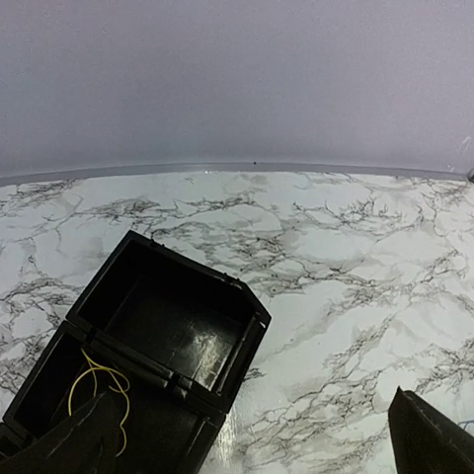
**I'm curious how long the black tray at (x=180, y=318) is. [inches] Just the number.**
7

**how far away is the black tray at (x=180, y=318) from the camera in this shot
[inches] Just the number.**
15

